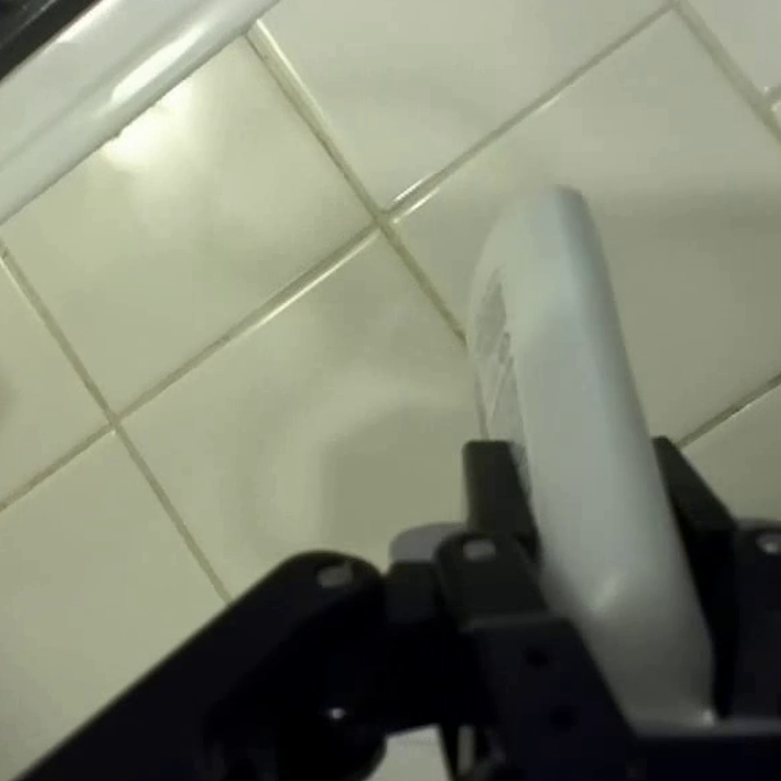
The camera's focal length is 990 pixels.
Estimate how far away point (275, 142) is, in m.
0.330
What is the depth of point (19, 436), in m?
0.345
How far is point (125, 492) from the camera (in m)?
0.336
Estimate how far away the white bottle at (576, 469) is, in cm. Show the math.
Physical span: about 2.0 cm
Edge pixels: (524, 484), (652, 449)
Span in the image = sqrt((652 - 524)^2 + (484 - 449)^2) = 133 px
Depth = focal length * physical span / span in the image = 990 * 2.0 / 133 = 14.9 cm
